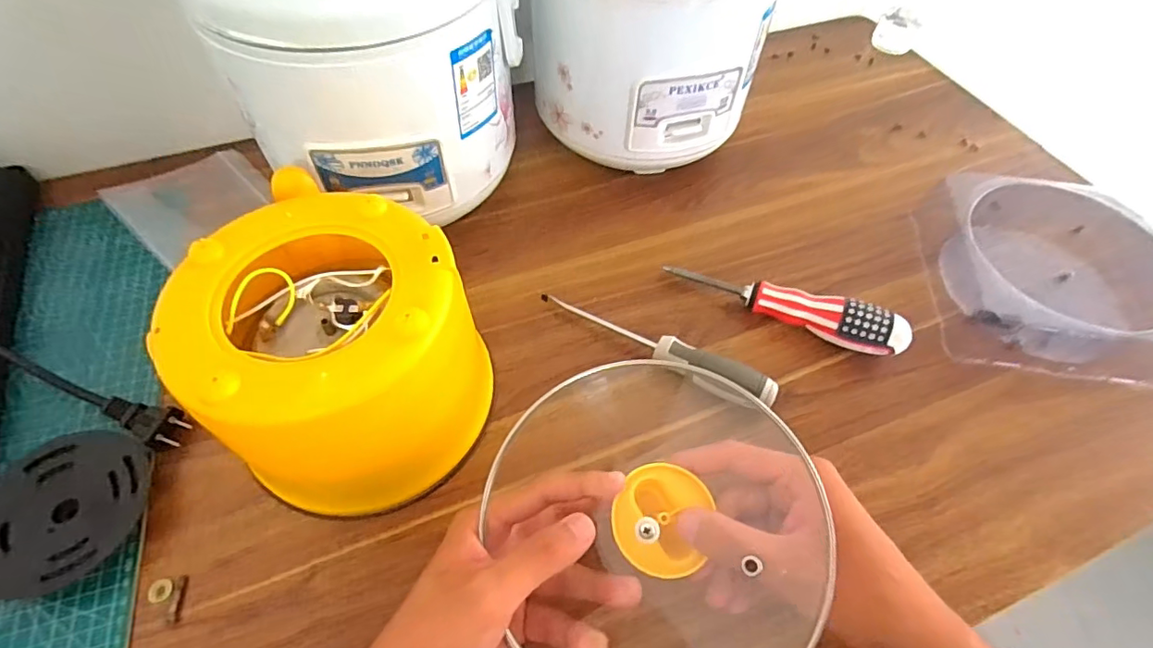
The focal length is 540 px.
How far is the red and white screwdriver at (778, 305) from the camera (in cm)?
41.5
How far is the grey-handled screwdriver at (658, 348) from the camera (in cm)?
39.5
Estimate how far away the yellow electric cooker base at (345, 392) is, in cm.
33.3
